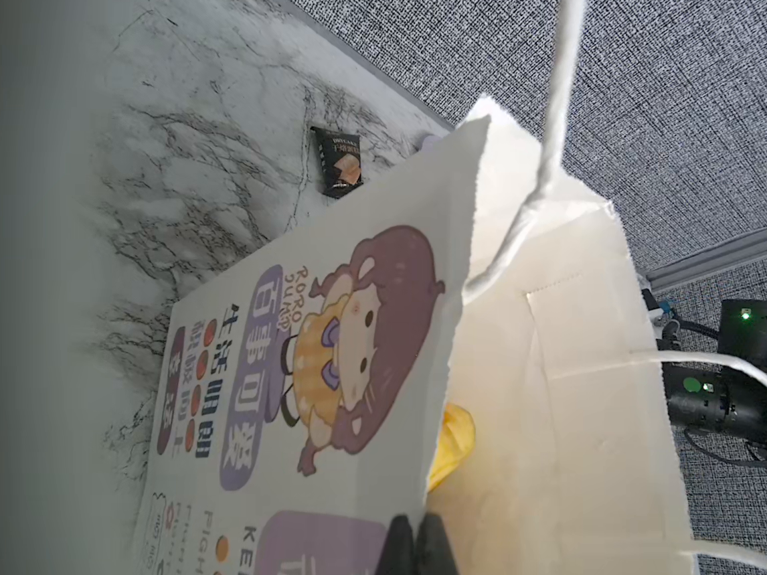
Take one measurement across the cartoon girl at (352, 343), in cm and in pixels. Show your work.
Physical span ≈ 7.7 cm
Edges: (301, 453), (409, 226)
Apparent span = √((409 - 301)² + (453 - 226)²) = 251 px
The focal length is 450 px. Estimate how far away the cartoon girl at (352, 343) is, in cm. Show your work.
Distance = focal length · physical span / apparent span = 450 · 7.7 / 251 = 13.8 cm
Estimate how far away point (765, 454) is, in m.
0.43
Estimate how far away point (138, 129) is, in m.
0.35
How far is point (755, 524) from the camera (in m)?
0.71
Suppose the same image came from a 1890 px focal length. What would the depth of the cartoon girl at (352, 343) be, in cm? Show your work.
Distance = focal length · physical span / apparent span = 1890 · 7.7 / 251 = 58.0 cm
